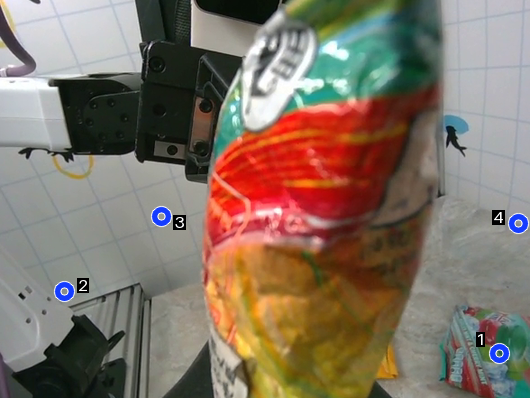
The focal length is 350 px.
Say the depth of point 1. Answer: about 74mm
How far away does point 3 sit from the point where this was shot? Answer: about 722mm
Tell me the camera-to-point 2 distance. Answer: about 714mm
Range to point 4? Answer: about 661mm
